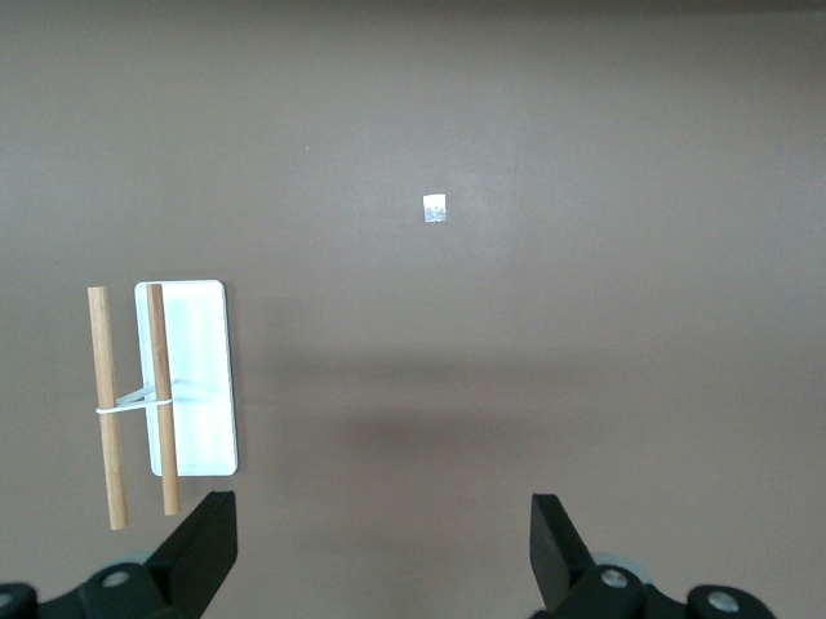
[INFO] the dowel at (x=98, y=299) z distance from camera: 47 centimetres.
[INFO] alignment offset from the gripper's centerline to the dowel at (x=98, y=299): 29 centimetres left and 5 centimetres up.
